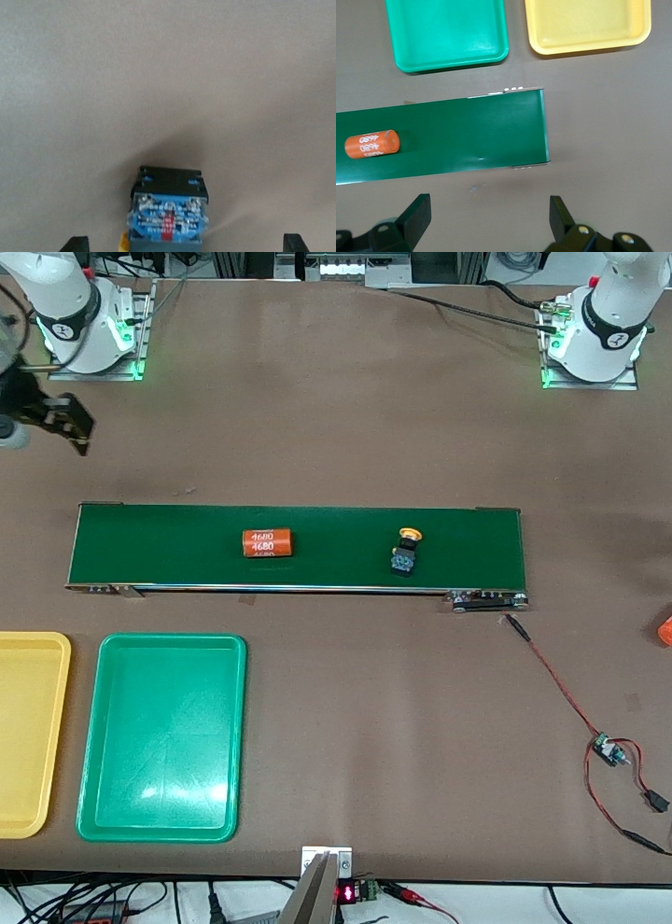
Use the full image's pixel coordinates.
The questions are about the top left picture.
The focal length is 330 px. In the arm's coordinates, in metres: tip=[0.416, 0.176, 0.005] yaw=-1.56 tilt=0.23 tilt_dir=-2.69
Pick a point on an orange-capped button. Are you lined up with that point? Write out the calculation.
Orange-capped button: pixel (165, 217)
Going straight down, the gripper lands at: (188, 242)
Gap right in the picture ≈ -0.010 m
Gap up in the picture ≈ 0.020 m
Picture right, in the arm's axes = (cos(yaw), sin(yaw)) = (cos(-1.56), sin(-1.56)) = (0.011, -1.000)
Picture up, in the arm's axes = (-sin(yaw), cos(yaw)) = (1.000, 0.011)
Move = gap right × picture right + gap up × picture up = -0.010 × (0.011, -1.000) + 0.020 × (1.000, 0.011) = (0.020, 0.010) m
New position = tip + move = (0.416, 0.176) + (0.020, 0.010) = (0.436, 0.186) m
Length of the move = √(0.020² + 0.010²) = 0.022 m
Lined up (within 0.02 m)? 0.022 ≥ 0.02, so no
